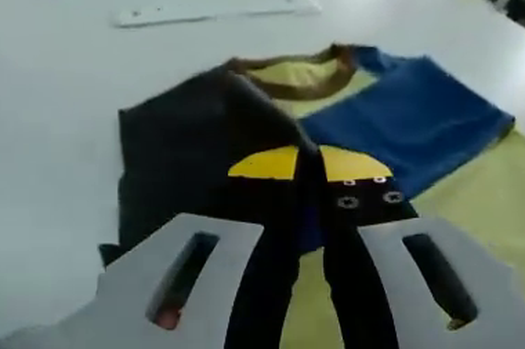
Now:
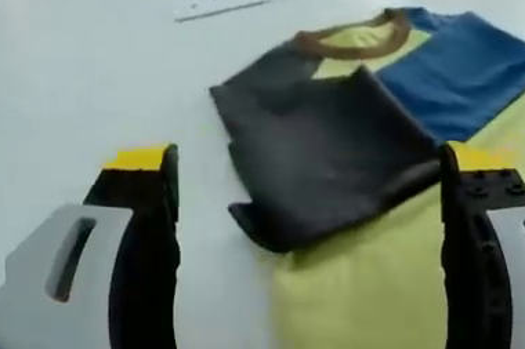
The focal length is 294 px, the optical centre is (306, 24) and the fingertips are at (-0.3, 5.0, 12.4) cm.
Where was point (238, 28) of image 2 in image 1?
[174, 44]
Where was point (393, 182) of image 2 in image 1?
[291, 246]
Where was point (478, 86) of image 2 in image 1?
[420, 144]
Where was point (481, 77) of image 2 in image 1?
[425, 134]
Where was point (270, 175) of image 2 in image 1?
[148, 221]
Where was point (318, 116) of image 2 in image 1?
[222, 162]
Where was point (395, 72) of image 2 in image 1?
[325, 119]
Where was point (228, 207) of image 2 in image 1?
[100, 246]
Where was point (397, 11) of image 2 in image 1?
[344, 48]
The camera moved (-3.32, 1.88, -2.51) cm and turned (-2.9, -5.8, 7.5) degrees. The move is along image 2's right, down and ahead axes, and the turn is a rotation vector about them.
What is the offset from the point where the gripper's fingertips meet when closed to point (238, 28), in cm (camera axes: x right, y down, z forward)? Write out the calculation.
Match in image 1: (174, 44)
Lens distortion: too large to triangulate
Depth ~ 34.8 cm
Right of the camera ~ -8.3 cm
Down from the camera ~ 0.4 cm
Offset = (right, down, depth) - fingertips = (-8.3, 0.4, 34.8) - (-0.3, 5.0, 12.4) = (-8.0, -4.6, 22.4) cm
Between the fingers? no
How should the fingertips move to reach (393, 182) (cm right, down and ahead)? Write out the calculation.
Match in image 1: (291, 246)
Lens distortion: too large to triangulate
Depth ~ 16.3 cm
Right of the camera ~ 5.5 cm
Down from the camera ~ 10.1 cm
Offset = (right, down, depth) - fingertips = (5.5, 10.1, 16.3) - (-0.3, 5.0, 12.4) = (5.8, 5.1, 3.9) cm
Between the fingers? no
